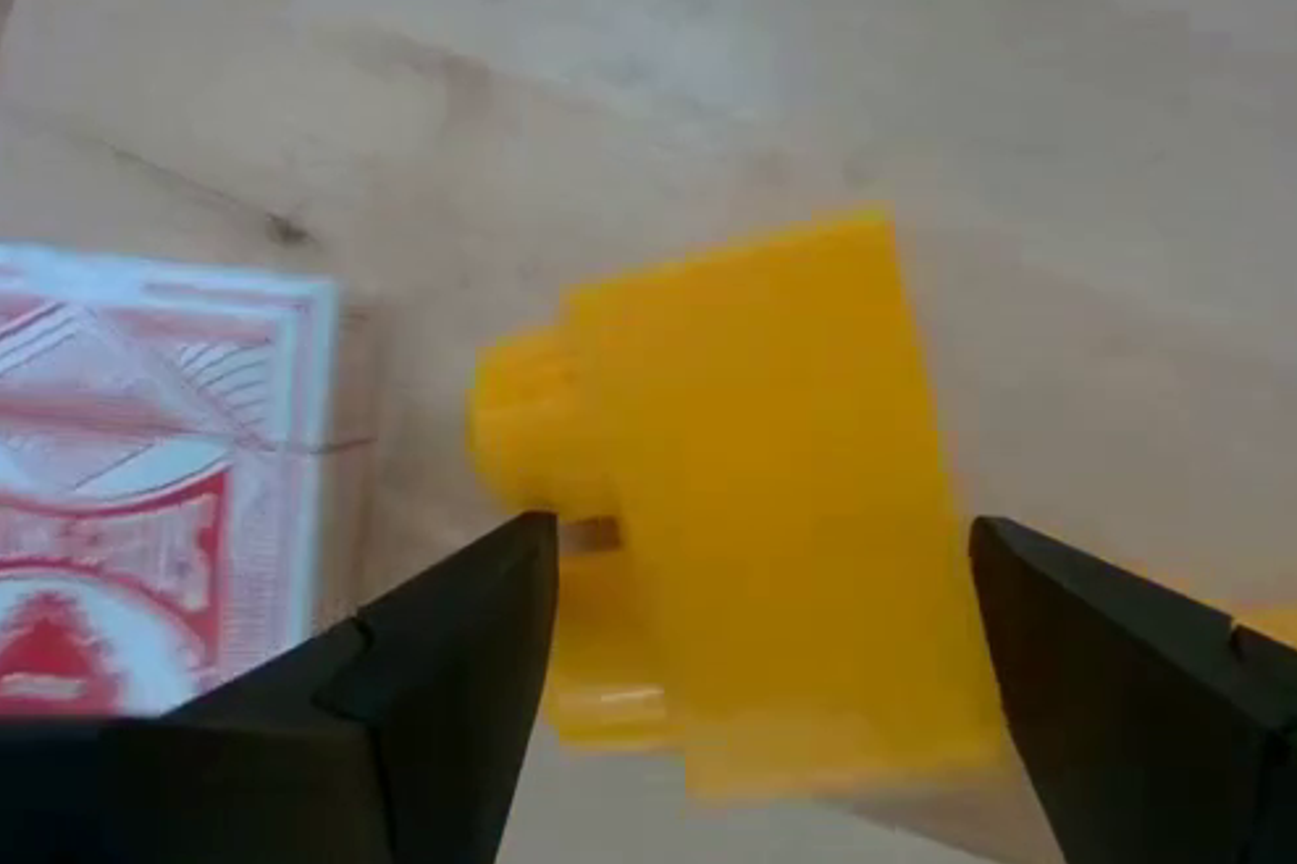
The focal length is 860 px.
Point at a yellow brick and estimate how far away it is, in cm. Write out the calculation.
Position in the image: (752, 481)
Edges: (662, 264), (794, 794)
Size in pixels = √((794 - 662)² + (794 - 264)²) = 546 px
Actual size ≈ 6.6 cm
Distance = focal length · actual size / size in pixels = 860 · 6.6 / 546 = 10.4 cm
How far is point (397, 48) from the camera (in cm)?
12.8
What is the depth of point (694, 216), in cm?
13.1
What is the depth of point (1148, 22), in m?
0.13
